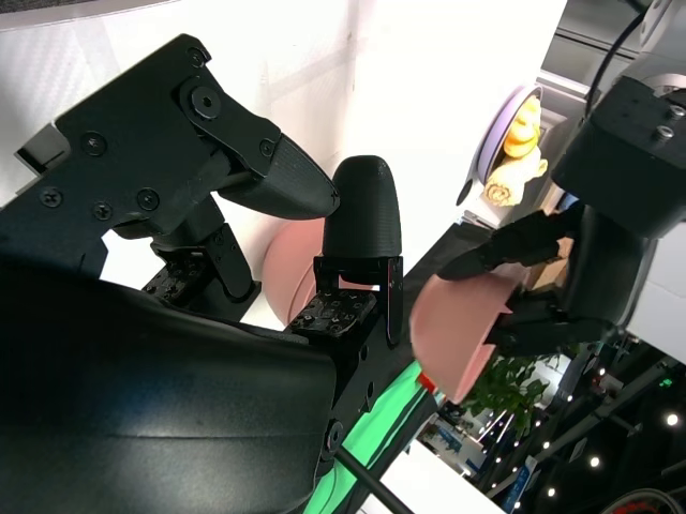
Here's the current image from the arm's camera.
### Camera-wise, the surface at [348, 451] or the held bowl at [460, 335], which is closer?
Between the surface at [348, 451] and the held bowl at [460, 335], the one more in the foreground is the held bowl at [460, 335].

### Find the depth of the surface at [629, 208].
The camera's distance to the surface at [629, 208] comes out to 18.3 centimeters.

### Which is farther from the spot the photo was taken from, the surface at [115, 255] or the surface at [442, 329]?
Of the two, the surface at [115, 255] and the surface at [442, 329], the farther is the surface at [442, 329].

